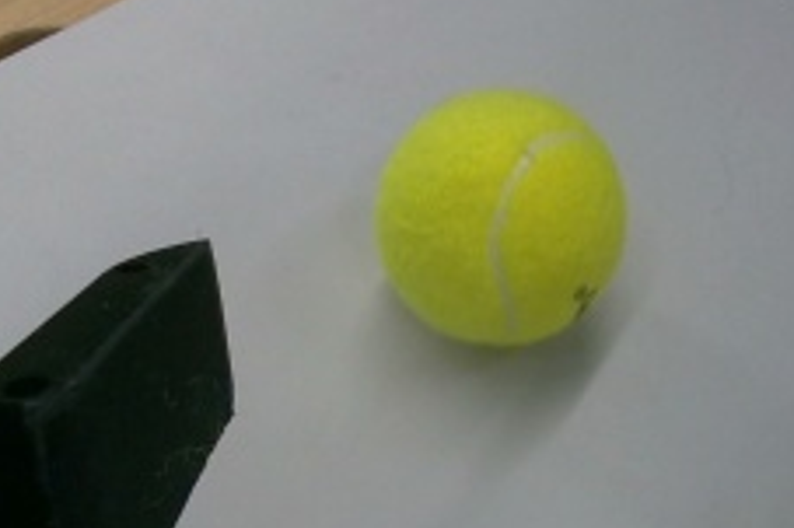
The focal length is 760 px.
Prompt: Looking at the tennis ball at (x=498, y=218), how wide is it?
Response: It measures about 2.5 in.

